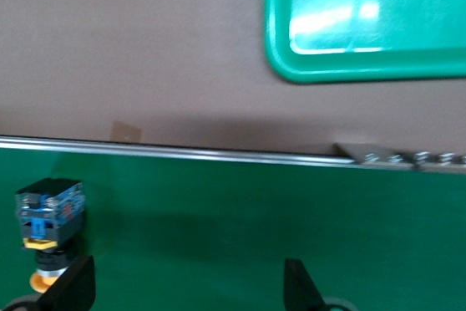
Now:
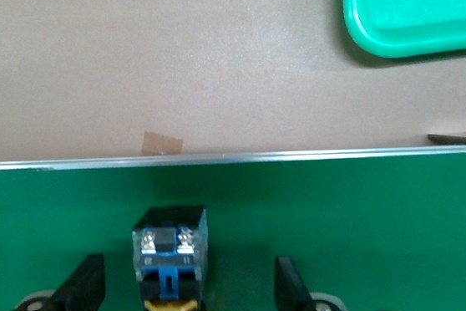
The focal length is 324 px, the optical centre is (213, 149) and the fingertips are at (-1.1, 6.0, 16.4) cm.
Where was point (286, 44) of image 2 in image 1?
[224, 60]
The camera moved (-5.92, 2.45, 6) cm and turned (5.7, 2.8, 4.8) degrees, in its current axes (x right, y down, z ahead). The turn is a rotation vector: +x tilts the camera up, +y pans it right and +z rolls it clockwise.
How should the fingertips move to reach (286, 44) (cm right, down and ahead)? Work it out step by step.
In image 1: (224, 60)
Lens distortion: small
Without the rotation = (224, 60) rotated by (-5.7, -2.8, -4.8) degrees = (202, 94)
Disparity in x = 202 - 286 = -84 px
Pixels from centre = 202 - 213 = -11 px
Depth = (focal length × move right - pixels from centre × move ahead) / disparity = (324 × (-5.92) - (-11) × 6) / (-84) = (-1918.08 - (-66)) / (-84) = -1852.08 / (-84) = 22.0 cm
Right of the camera = (x - centre x) × depth / focal length = (286 - 213) × 22.0 / 324 = 5.0 cm
Down from the camera = (y - centre y) × depth / focal length = (44 - 149) × 22.0 / 324 = -7.1 cm
From the fingertips = (right, down, depth) - fingertips = (5.0, -7.1, 22.0) - (-1.1, 6.0, 16.4) = (6.1, -13.1, 5.6) cm
If I closed now, would that point be between the fingertips? no
